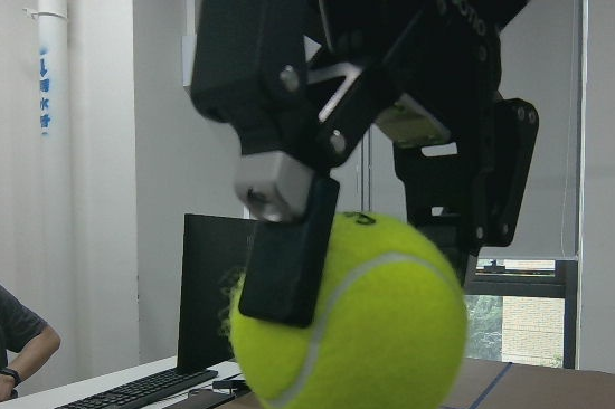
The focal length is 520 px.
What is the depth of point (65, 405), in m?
1.20
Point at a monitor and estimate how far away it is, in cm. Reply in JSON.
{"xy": [217, 240], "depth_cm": 109.4}
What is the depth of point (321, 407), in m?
0.13
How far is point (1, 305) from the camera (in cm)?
156.4
